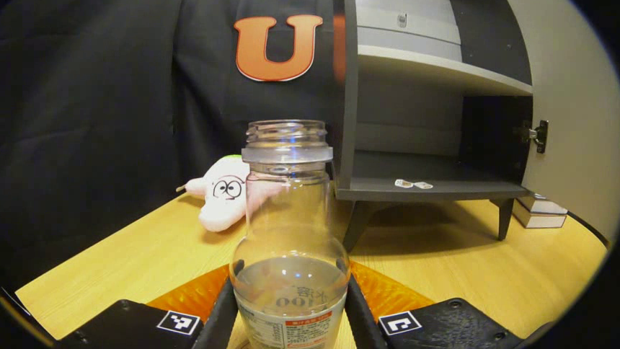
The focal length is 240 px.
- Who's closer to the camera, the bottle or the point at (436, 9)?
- It looks like the bottle is nearer.
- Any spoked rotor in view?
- no
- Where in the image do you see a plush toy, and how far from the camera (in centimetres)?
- (224, 190), 43.5 centimetres
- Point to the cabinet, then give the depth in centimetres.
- (414, 117), 49.7 centimetres
